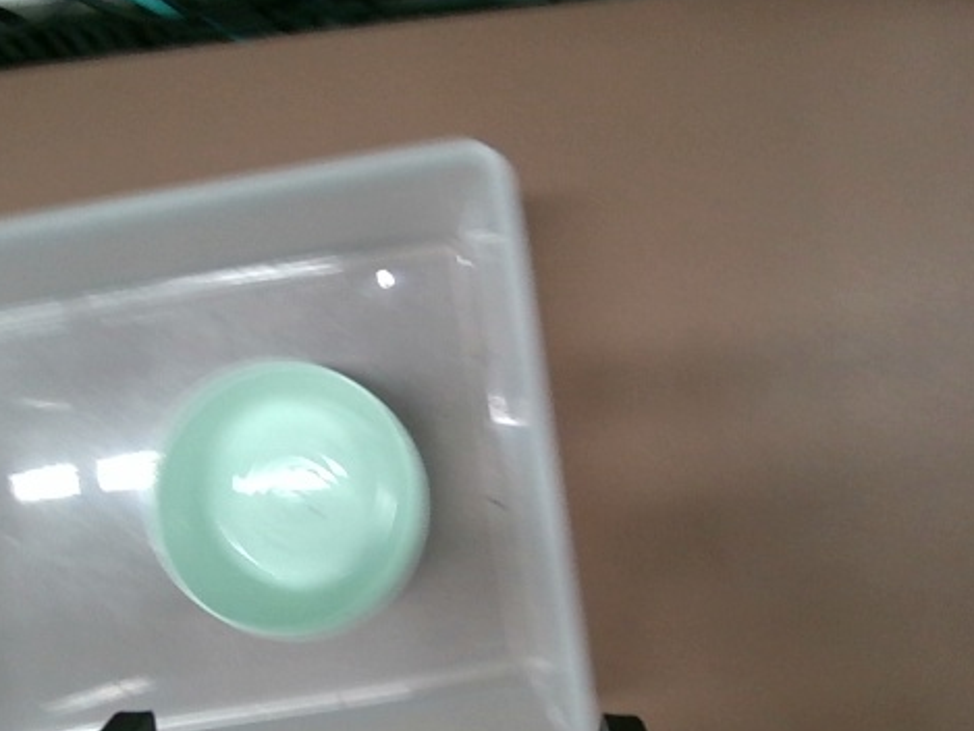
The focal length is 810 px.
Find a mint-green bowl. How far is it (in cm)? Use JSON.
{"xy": [289, 486], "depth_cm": 38.4}
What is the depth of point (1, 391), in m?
0.39
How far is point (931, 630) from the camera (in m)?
0.40
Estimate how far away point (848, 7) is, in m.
0.38
